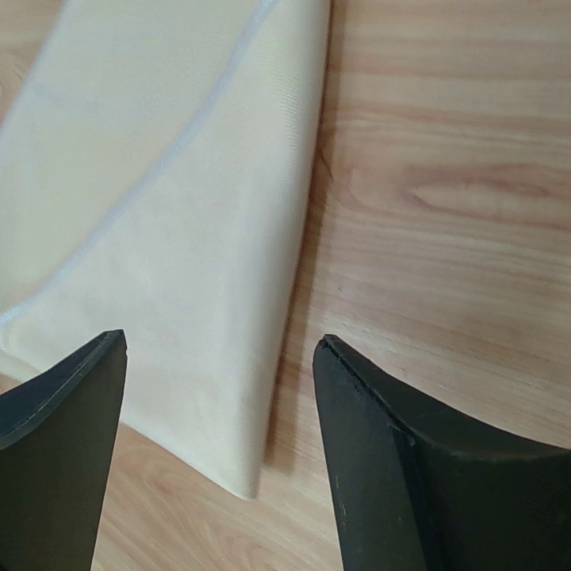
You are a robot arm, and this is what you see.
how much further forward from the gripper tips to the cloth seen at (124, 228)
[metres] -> ~0.134 metres
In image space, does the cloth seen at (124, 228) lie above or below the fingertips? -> above
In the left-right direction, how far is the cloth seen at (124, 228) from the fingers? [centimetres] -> left: 5.5 centimetres
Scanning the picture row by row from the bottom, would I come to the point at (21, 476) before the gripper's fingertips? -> yes
